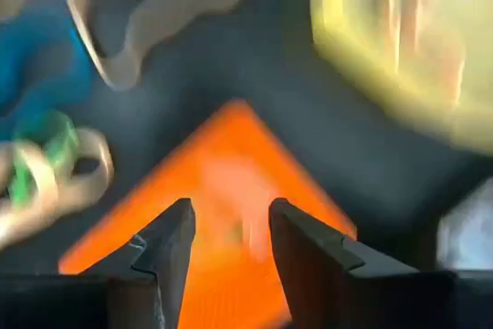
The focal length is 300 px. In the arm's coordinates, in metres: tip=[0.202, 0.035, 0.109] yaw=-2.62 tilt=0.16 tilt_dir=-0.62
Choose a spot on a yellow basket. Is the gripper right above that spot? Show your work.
Yellow basket: pixel (414, 48)
Where the gripper would land: (232, 156)
Gap right in the image ≈ 0.119 m
Gap up in the image ≈ 0.075 m
Image right, in the arm's axes = (cos(yaw), sin(yaw)) = (cos(-2.62), sin(-2.62)) = (-0.867, -0.498)
Image up, in the arm's axes = (-sin(yaw), cos(yaw)) = (0.498, -0.867)
Move = gap right × image right + gap up × image up = 0.119 × (-0.867, -0.498) + 0.075 × (0.498, -0.867) = (-0.066, -0.124) m
New position = tip + move = (0.202, 0.035) + (-0.066, -0.124) = (0.136, -0.089) m
Distance to move = √((-0.066)² + (-0.124)²) = 0.140 m
Lined up (within 0.02 m)? 0.140 ≥ 0.02, so no
